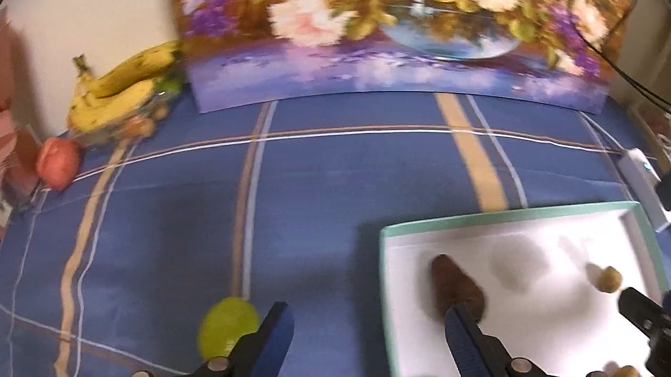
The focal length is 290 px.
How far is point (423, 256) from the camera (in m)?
0.210
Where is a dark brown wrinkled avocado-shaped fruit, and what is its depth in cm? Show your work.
Position in the image: (454, 286)
Opposite edges: (434, 292), (477, 285)
Size in the image = sqrt((477 - 434)^2 + (292 - 285)^2) = 44 px
True size ≈ 2.8 cm
Distance = focal length * true size / size in the image = 290 * 2.8 / 44 = 18.5 cm
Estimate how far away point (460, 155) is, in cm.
25.7
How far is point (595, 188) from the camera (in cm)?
25.3
